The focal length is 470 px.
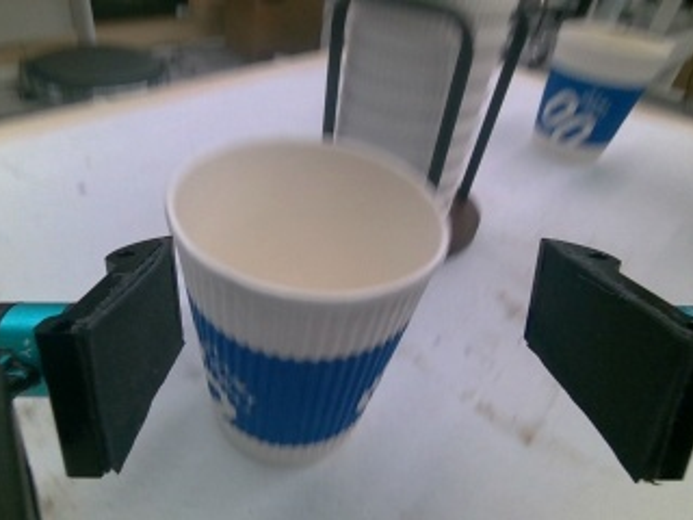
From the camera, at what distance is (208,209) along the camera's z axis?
0.468ft

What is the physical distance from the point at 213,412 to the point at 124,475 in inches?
1.43

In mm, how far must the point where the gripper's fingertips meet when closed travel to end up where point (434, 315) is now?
130

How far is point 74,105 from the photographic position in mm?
966

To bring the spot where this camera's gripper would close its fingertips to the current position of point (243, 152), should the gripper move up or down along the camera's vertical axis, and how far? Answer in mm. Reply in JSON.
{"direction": "up", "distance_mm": 41}

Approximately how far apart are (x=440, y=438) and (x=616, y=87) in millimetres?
309

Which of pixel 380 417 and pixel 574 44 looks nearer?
pixel 380 417

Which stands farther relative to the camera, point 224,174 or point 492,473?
point 492,473

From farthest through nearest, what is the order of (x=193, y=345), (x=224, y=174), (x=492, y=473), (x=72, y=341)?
(x=193, y=345) > (x=492, y=473) > (x=224, y=174) > (x=72, y=341)

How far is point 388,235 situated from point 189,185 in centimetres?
6.5

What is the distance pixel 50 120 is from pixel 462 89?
309 mm

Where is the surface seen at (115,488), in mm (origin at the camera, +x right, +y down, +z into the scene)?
(-76, 75, 148)

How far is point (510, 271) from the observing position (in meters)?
0.27

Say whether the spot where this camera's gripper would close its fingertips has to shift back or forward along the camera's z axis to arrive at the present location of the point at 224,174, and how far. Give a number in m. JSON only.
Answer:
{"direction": "forward", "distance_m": 0.031}

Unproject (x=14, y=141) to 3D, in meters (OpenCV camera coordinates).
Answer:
(-0.233, -0.083, 0.311)

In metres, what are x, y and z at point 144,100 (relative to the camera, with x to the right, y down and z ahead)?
(-0.174, -0.137, 0.392)

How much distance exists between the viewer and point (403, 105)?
22.7 centimetres

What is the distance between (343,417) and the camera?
14.7 centimetres

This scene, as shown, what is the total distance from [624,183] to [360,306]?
36.3 cm

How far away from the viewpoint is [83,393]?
6.6 cm

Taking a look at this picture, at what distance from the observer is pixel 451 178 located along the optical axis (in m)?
0.26

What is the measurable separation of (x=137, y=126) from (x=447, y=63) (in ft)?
0.81

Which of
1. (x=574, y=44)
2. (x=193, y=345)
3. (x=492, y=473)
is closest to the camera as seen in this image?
(x=492, y=473)

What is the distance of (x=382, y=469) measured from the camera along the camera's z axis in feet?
0.55

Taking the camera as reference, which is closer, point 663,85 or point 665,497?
point 665,497

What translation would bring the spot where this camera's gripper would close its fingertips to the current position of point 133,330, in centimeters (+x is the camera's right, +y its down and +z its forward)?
(-3.8, 0.5, -3.5)

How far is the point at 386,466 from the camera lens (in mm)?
170
